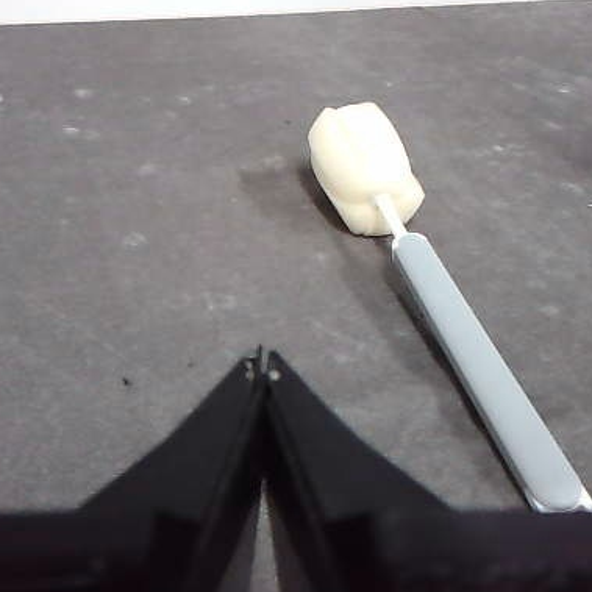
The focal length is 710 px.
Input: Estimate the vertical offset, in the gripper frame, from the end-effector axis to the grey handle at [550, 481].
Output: 10.2 cm down
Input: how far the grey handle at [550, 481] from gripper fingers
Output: roughly 17.2 cm
